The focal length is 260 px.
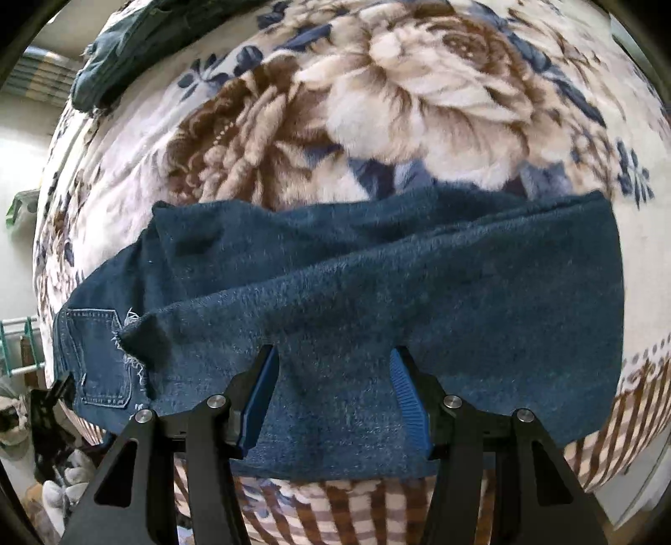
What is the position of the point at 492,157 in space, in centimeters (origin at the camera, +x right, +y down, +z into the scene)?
(10.8, -8.7, 13.7)

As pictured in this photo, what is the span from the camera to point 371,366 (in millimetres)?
138

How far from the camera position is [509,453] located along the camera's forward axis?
5.3cm

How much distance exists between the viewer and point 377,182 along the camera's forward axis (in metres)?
0.159

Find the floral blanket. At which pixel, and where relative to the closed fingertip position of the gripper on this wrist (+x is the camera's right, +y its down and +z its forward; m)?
(419, 105), offset (0.060, -0.165, 0.016)

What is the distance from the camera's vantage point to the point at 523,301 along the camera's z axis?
0.395 feet

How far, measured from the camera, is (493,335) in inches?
4.89

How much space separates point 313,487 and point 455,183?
0.870ft

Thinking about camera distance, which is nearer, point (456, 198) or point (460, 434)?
point (460, 434)

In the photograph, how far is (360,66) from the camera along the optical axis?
15.3 cm

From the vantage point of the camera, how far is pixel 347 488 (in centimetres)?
17.0

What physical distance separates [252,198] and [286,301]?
9.3 centimetres

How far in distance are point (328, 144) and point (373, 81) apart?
0.222 feet

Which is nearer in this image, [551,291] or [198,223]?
[551,291]

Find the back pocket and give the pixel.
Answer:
[100, 356]

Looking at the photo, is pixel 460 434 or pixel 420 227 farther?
pixel 420 227

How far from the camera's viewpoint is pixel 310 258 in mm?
153

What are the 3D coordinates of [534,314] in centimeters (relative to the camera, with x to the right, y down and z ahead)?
(11.9, 1.8, 11.9)

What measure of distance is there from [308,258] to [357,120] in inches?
4.20
